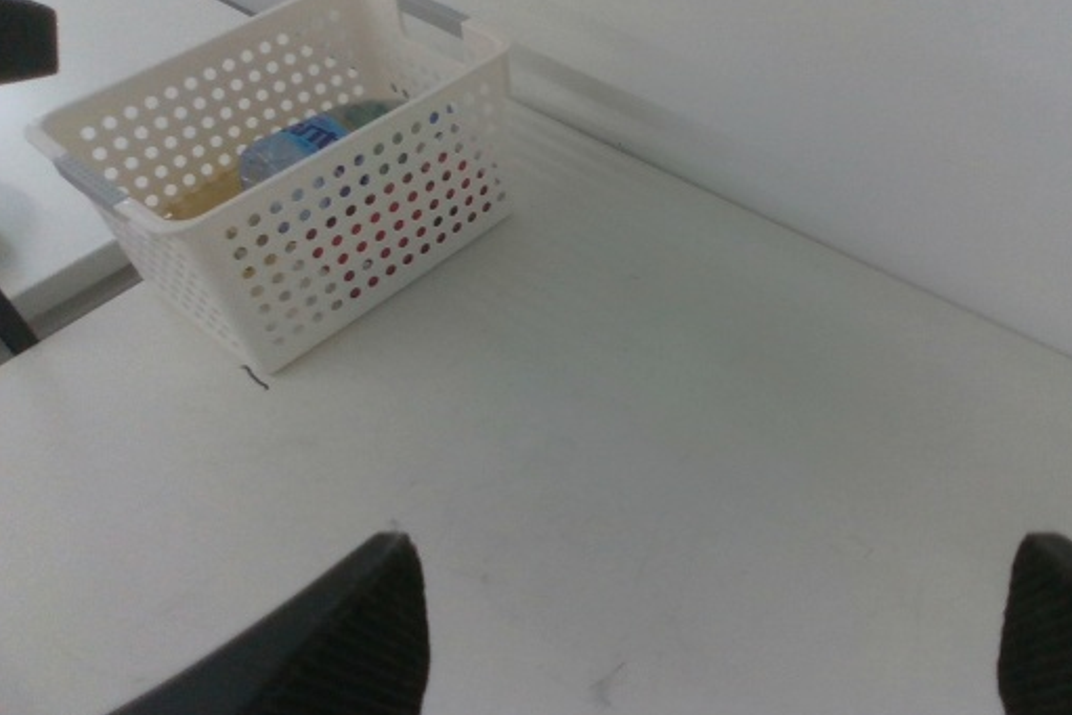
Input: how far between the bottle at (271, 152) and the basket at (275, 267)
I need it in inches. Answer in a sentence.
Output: The bottle at (271, 152) and the basket at (275, 267) sit about 3.7 inches from each other.
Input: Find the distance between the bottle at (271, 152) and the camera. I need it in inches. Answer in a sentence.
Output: In this image, the depth of the bottle at (271, 152) is roughly 24.8 inches.
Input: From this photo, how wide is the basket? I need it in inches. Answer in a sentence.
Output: The breadth of the basket is about 11.0 inches.
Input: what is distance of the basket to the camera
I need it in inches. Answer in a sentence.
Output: The basket lies at roughly 23.0 inches from the camera.
